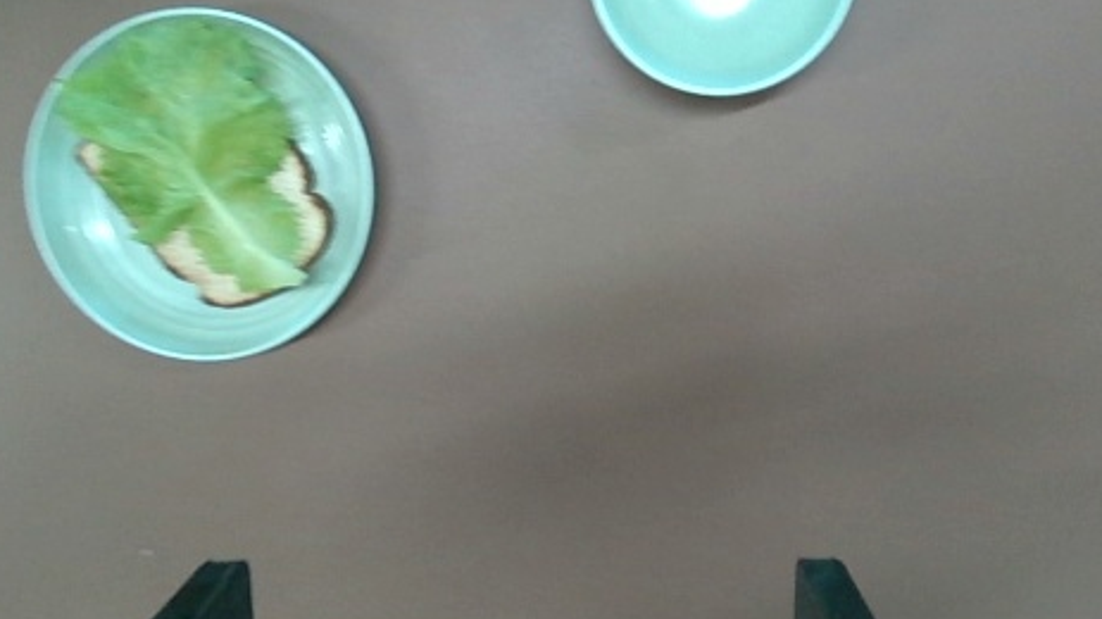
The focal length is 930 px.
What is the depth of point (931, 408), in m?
0.532
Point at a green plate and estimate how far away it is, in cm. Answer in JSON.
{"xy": [108, 270], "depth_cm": 53.7}
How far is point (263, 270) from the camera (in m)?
0.490
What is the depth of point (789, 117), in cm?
52.4
